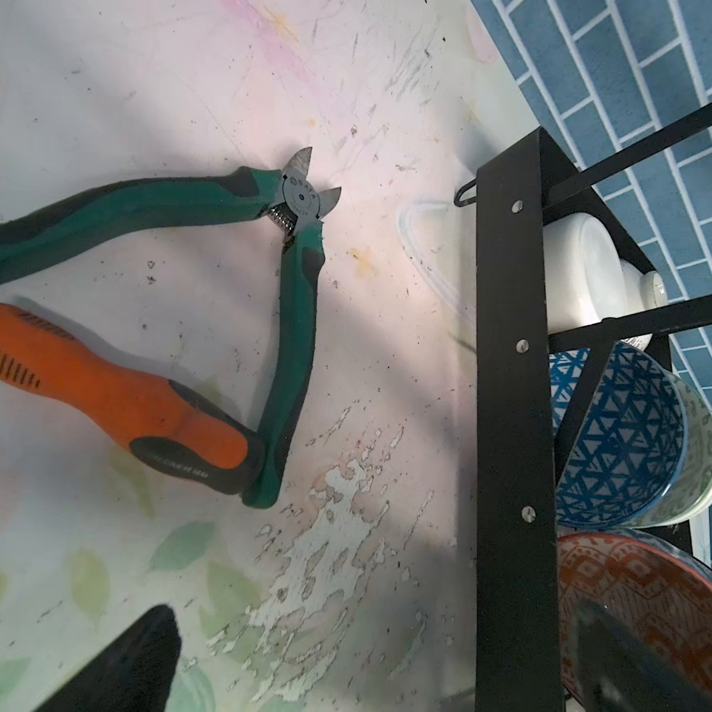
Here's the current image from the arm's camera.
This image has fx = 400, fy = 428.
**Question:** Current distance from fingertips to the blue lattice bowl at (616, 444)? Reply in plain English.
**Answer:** 21.5 centimetres.

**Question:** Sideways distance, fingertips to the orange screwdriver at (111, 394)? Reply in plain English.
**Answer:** Looks like 8.6 centimetres left.

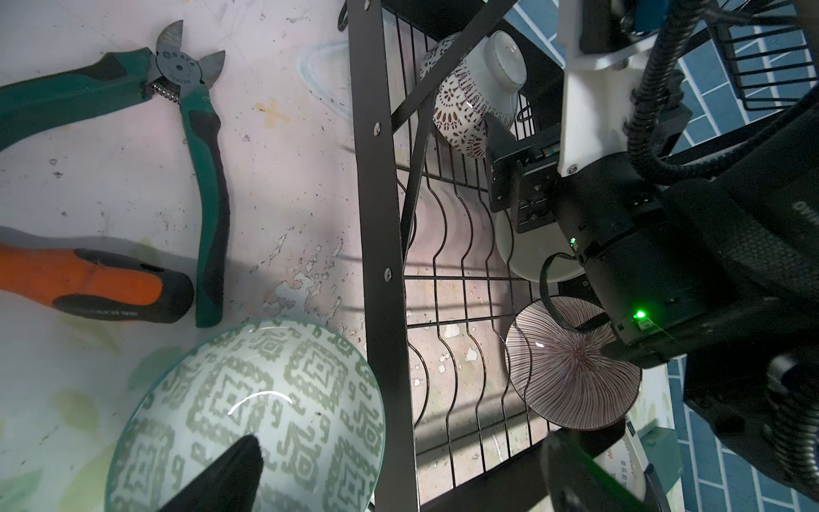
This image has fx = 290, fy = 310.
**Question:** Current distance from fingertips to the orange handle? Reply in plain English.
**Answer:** 15.1 centimetres.

